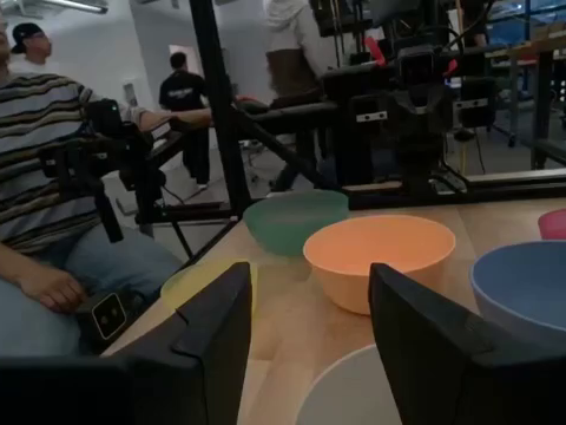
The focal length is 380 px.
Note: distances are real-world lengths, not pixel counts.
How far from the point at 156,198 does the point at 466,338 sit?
2.973 feet

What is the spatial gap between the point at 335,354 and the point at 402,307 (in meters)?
0.309

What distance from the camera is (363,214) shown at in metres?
0.743

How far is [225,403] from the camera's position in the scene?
0.075 m

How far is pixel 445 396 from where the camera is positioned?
66mm

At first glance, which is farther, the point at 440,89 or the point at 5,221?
the point at 5,221

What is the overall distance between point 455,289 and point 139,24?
4924 millimetres

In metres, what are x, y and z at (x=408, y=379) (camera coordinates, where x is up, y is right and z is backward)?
(-0.035, 0.026, -0.080)

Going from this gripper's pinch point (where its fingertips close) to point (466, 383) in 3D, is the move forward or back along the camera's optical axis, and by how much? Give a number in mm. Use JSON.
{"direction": "back", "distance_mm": 50}

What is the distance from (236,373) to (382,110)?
52.8 centimetres

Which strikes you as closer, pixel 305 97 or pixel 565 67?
pixel 305 97

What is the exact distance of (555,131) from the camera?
2916mm

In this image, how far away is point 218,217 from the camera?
907 mm

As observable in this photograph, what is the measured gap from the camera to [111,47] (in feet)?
13.764

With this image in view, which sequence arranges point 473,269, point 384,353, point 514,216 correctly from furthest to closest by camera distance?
point 514,216 → point 473,269 → point 384,353

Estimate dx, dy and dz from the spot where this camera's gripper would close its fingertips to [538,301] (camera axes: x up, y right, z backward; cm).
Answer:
(-6.3, 22.9, -25.1)

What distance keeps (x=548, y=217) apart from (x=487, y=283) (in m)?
0.217

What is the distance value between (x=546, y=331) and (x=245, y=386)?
0.238m

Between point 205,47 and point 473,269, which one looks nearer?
point 473,269

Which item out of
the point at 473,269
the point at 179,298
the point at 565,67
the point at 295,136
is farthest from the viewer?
the point at 565,67

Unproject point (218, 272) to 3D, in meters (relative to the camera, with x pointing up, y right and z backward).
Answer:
(-0.080, -0.086, -0.511)

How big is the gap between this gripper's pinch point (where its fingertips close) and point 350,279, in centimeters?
28.6

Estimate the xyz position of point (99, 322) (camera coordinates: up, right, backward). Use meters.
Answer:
(-0.127, -0.212, -0.433)

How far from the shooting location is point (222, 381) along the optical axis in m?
0.072

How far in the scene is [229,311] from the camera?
0.250 feet

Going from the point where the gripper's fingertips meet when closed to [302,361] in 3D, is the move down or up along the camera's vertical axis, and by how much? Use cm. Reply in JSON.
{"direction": "down", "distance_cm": 12.2}

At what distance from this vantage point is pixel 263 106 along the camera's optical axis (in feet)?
3.603
